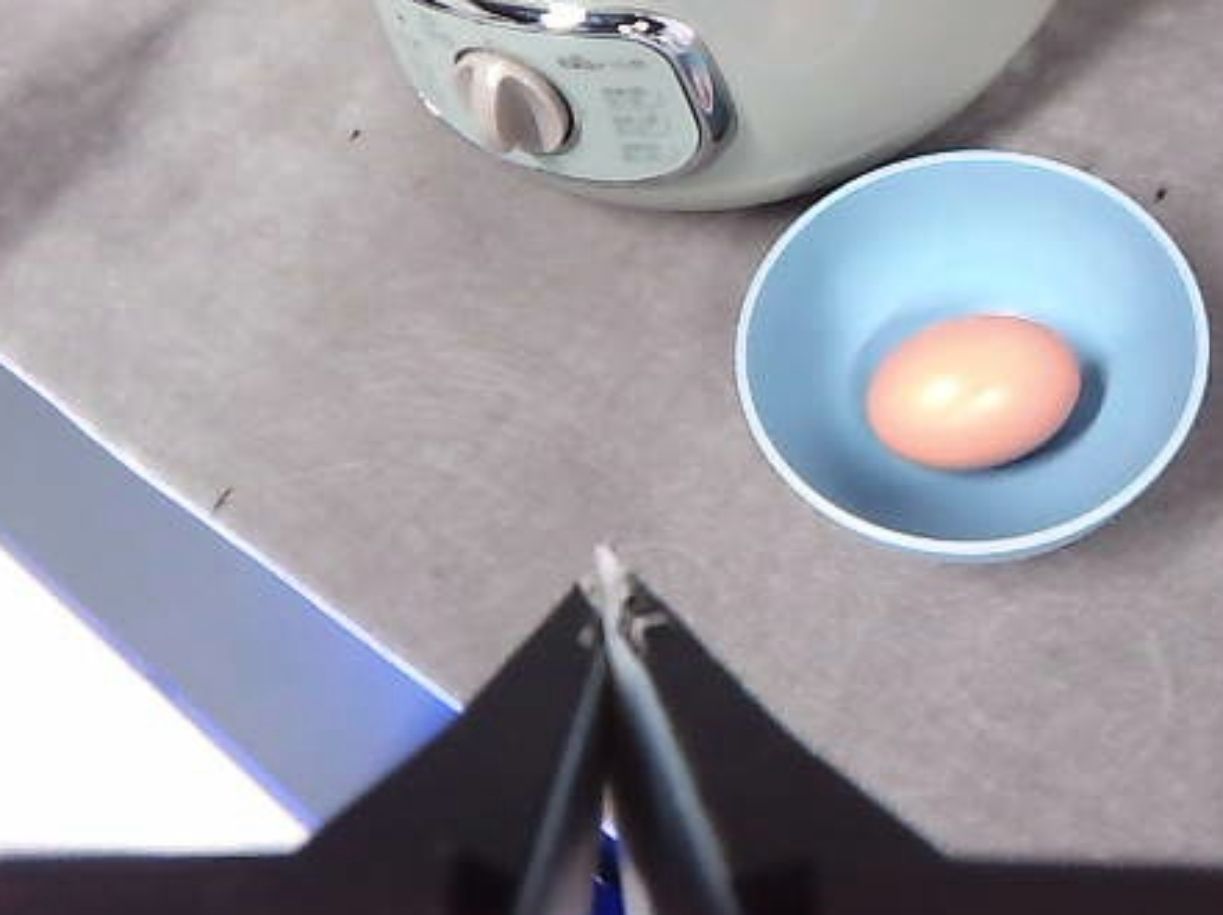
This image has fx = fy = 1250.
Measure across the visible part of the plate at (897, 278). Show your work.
Physical span: about 11.9 cm
Edges: (736, 354), (1207, 354)
Span in the image = 1207 - 736 = 471 px
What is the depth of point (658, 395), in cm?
41.4
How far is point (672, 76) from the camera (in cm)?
34.4
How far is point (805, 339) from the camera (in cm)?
37.0
